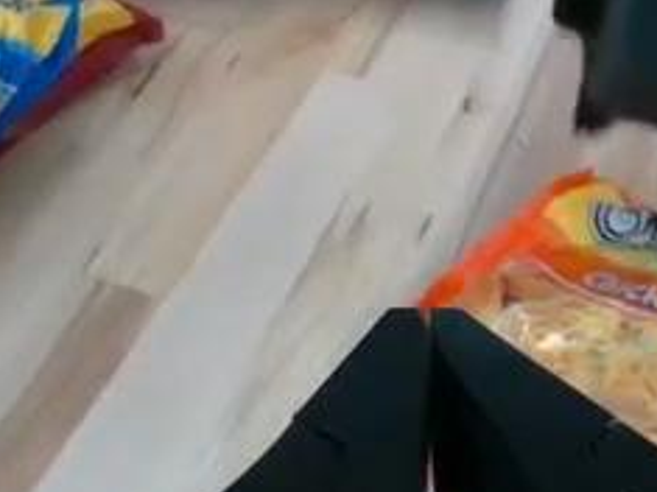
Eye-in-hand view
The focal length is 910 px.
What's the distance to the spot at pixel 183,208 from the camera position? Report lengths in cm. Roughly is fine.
Somewhere near 40 centimeters.

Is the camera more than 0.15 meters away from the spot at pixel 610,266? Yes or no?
Yes.

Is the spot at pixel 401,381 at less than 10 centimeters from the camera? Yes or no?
Yes.

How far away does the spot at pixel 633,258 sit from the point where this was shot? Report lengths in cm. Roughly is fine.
Depth: 31 centimeters.

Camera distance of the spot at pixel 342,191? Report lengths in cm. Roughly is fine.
Somewhere near 40 centimeters.

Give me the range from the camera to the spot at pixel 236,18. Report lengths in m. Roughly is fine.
Somewhere near 0.49 meters.

